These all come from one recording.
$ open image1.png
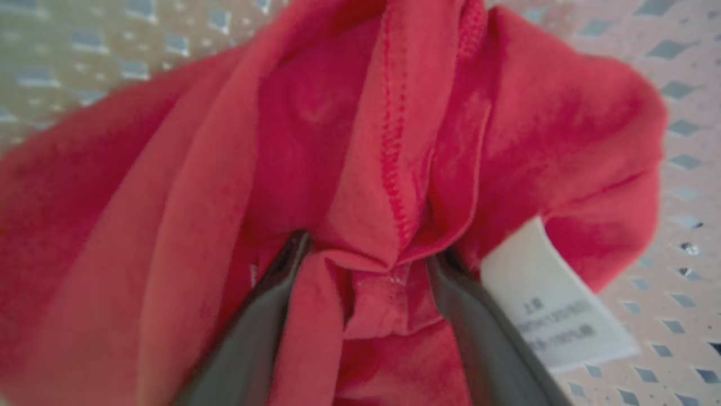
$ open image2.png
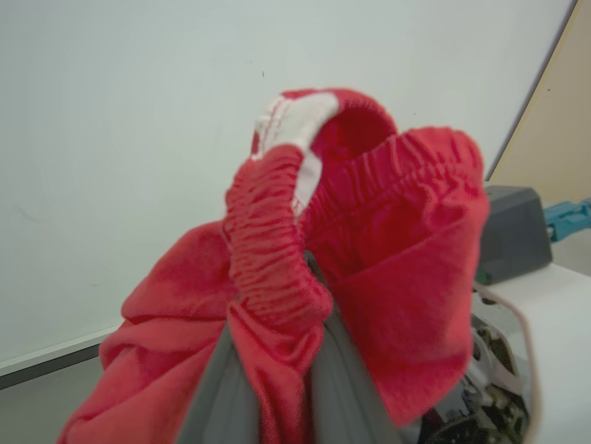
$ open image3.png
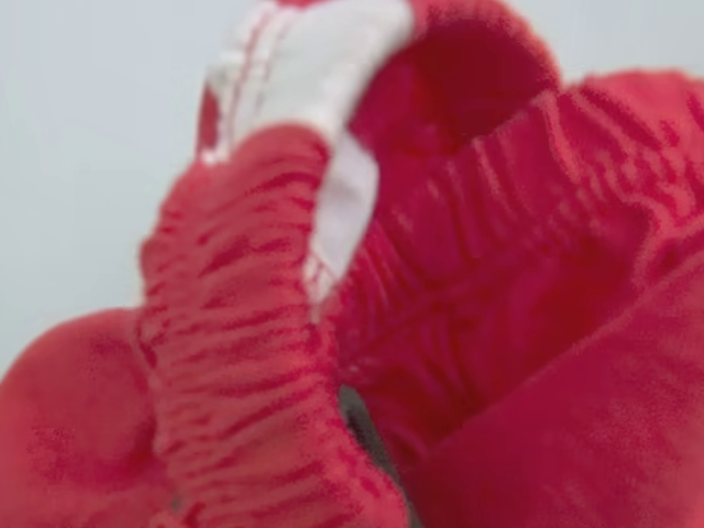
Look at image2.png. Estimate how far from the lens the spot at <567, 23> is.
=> approximately 1.135 metres
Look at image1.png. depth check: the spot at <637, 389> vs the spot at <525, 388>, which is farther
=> the spot at <637, 389>
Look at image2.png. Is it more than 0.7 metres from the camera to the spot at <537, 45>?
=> yes
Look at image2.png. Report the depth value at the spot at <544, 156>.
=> approximately 1.200 metres
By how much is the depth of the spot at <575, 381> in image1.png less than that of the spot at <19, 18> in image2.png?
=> 0.220 metres
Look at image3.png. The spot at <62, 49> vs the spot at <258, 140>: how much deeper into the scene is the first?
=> approximately 0.394 metres
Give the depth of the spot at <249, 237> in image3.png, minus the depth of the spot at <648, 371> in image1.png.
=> -0.026 metres
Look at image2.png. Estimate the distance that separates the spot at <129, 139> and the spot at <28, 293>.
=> approximately 0.320 metres
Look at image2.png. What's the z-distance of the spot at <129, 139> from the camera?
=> approximately 0.481 metres
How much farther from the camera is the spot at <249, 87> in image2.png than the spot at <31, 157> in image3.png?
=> 0.092 metres
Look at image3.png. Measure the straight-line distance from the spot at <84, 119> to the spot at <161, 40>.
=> approximately 0.075 metres
